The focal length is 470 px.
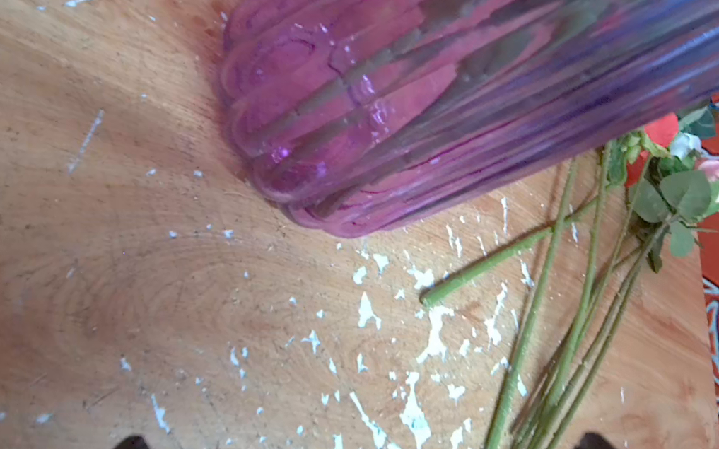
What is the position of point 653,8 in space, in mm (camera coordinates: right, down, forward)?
(60, -42, 95)

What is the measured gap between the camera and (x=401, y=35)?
5.02 inches

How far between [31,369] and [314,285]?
0.100 meters

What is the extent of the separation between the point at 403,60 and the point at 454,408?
185 mm

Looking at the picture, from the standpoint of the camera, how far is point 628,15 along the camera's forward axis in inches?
3.84

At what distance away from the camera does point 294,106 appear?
15.2 centimetres

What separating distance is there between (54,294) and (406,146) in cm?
11.0

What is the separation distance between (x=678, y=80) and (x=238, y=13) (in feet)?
0.437

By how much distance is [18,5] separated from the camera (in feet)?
0.456

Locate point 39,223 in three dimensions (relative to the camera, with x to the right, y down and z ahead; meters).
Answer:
(-0.093, -0.001, 0.138)

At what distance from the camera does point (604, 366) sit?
1.269 ft

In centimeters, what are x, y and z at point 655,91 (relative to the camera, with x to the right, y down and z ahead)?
(6.8, -2.9, 10.7)

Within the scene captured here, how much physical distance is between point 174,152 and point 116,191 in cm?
2.4

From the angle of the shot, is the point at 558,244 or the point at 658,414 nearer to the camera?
the point at 558,244

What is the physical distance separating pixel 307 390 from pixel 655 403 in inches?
15.65

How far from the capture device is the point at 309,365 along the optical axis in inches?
7.75

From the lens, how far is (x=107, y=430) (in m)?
0.145

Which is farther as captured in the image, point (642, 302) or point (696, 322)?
point (696, 322)

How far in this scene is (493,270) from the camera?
295mm

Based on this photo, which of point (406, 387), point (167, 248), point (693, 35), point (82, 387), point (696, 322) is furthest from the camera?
point (696, 322)

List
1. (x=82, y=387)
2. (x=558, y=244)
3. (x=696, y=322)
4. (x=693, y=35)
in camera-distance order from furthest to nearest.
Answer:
(x=696, y=322) → (x=558, y=244) → (x=82, y=387) → (x=693, y=35)

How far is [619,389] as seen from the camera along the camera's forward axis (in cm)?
40.1

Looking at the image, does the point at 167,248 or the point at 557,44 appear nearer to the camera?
the point at 557,44
